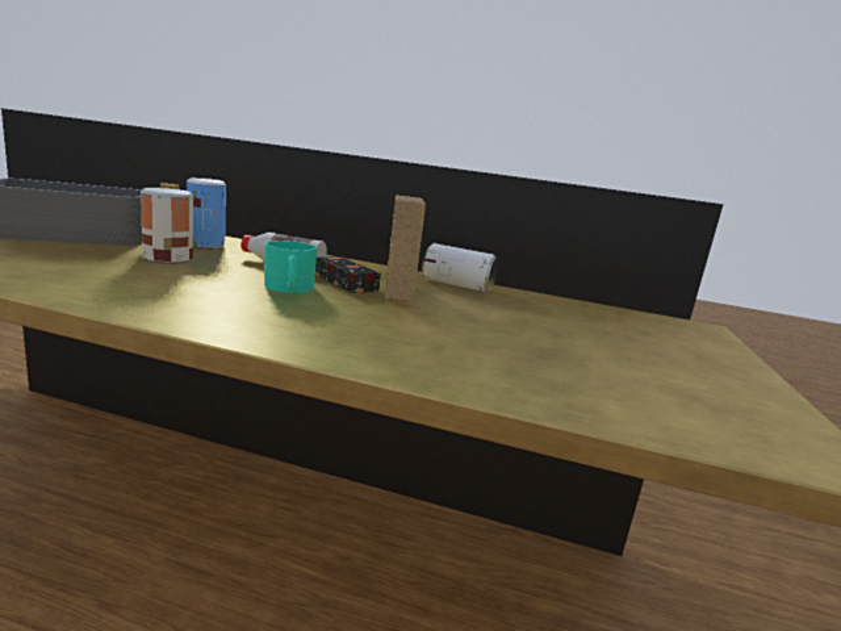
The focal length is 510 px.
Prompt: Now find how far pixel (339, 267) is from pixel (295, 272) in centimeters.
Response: 11.9

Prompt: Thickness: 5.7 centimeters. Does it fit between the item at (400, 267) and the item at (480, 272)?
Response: no

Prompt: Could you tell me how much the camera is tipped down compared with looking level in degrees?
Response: 16

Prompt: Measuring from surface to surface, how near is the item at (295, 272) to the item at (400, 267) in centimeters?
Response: 10.8

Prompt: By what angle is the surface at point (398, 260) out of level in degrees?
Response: 90

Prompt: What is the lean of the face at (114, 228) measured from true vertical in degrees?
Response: 0

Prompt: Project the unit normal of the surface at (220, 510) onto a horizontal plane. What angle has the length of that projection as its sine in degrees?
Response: 0

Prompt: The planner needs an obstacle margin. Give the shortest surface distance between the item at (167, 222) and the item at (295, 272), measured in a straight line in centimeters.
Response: 15.4

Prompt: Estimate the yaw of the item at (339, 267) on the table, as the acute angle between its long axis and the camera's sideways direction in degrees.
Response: 50

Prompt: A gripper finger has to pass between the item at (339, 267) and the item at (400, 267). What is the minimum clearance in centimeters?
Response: 1.0

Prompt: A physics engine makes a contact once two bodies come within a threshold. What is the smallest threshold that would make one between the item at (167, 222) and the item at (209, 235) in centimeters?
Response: 7.1

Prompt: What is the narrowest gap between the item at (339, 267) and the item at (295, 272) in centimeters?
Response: 3.8

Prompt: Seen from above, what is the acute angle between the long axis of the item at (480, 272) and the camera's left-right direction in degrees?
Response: 23

